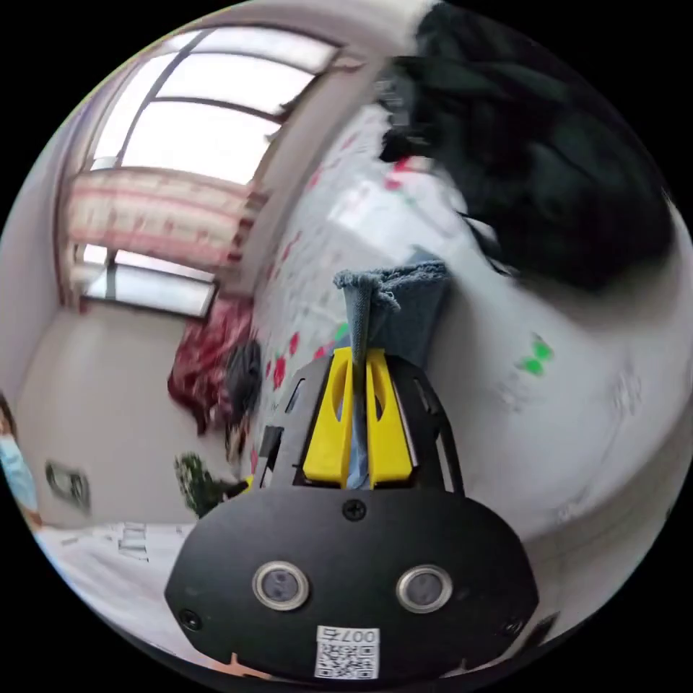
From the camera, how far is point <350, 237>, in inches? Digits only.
19.1
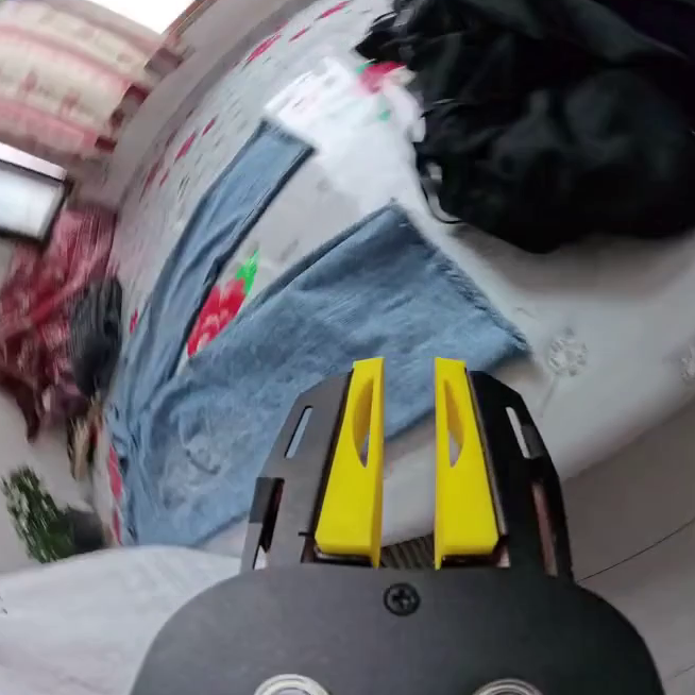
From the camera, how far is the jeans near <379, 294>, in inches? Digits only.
12.8
